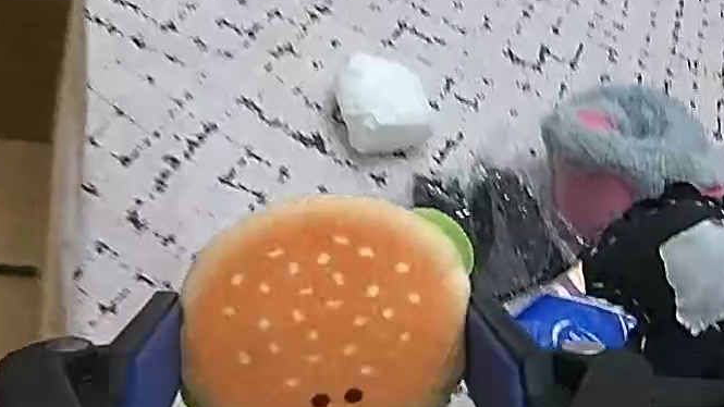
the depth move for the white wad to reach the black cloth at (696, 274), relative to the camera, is closer
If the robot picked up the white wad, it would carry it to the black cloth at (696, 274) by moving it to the right in the frame.
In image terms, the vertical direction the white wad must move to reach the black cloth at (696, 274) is down.
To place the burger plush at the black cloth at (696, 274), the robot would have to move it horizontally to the right in the image.
